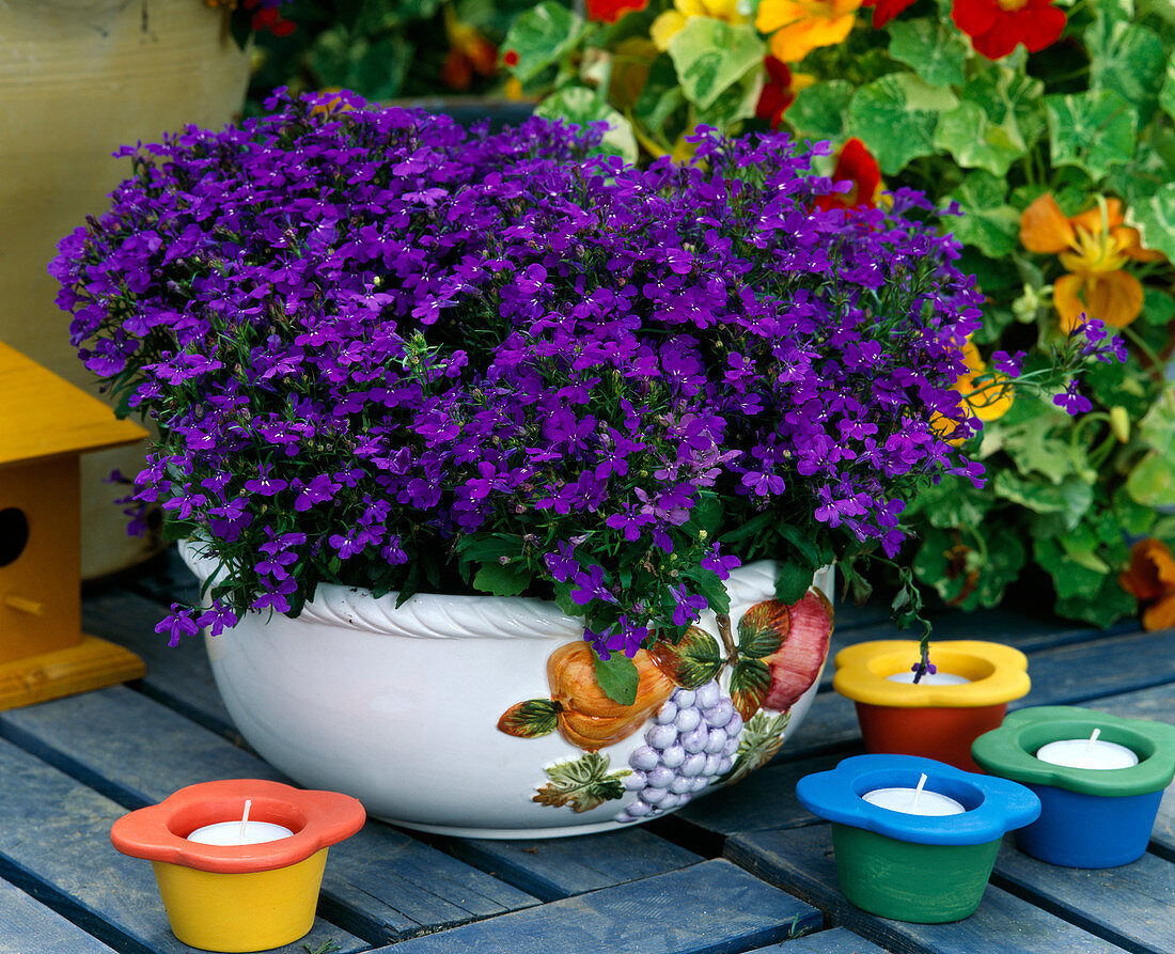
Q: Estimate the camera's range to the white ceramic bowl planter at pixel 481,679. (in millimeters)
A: Roughly 811 millimeters from the viewpoint.
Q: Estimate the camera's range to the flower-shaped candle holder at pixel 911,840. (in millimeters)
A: Roughly 777 millimeters from the viewpoint.
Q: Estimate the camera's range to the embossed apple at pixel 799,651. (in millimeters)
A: Roughly 856 millimeters from the viewpoint.
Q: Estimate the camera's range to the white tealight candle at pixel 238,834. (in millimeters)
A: Roughly 787 millimeters from the viewpoint.
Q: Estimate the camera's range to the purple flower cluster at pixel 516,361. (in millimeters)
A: Roughly 758 millimeters from the viewpoint.
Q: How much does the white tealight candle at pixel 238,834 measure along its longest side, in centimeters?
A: Maybe 4 centimeters.
